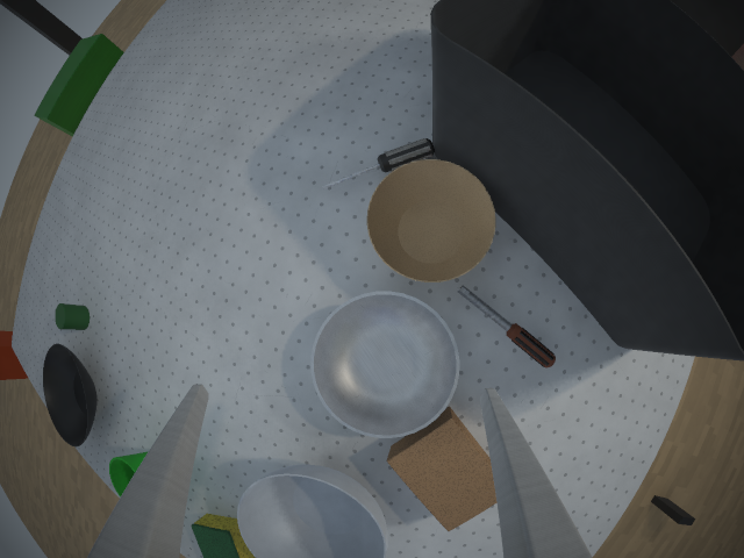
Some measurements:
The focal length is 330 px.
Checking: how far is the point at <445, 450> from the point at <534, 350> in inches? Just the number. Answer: 5
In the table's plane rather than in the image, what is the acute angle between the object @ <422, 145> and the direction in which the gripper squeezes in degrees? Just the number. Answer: 20
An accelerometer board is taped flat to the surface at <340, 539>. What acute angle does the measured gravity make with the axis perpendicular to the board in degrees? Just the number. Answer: 39
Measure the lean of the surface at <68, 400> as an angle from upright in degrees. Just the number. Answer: 48
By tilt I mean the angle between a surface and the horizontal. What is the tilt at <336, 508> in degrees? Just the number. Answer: 0
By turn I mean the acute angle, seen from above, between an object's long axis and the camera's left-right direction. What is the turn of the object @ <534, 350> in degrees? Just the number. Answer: 39
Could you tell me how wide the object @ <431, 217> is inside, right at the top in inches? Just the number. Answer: 4
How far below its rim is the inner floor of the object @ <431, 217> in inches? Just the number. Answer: 2
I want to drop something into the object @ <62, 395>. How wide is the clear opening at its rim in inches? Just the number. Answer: 6
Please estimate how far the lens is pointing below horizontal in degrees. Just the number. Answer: 78
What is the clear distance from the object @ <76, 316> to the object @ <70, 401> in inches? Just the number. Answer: 1
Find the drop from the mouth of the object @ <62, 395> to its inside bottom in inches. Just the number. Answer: 2
